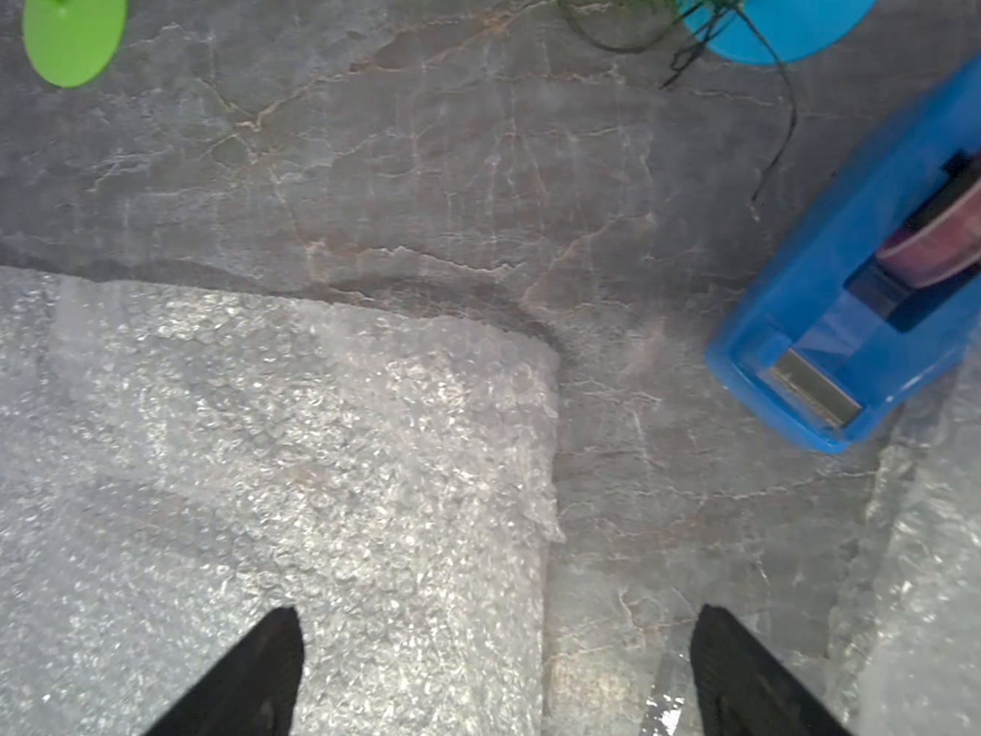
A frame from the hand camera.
**For alignment with the tape dispenser near x=947, y=241, is a rightward move of the end effector required?
[a] No
[b] Yes**
[b] Yes

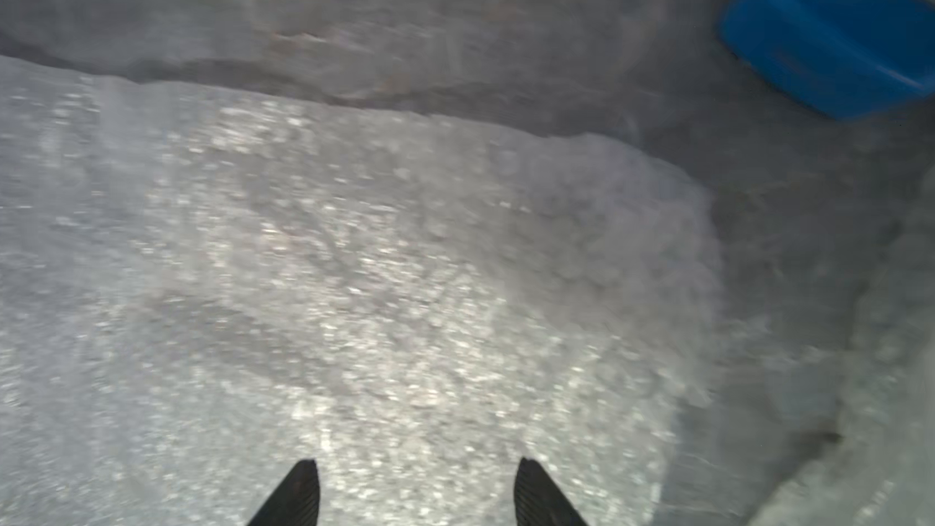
**For alignment with the blue tape dispenser near x=826, y=37, is a rightward move of the end effector required?
[a] No
[b] Yes**
[b] Yes

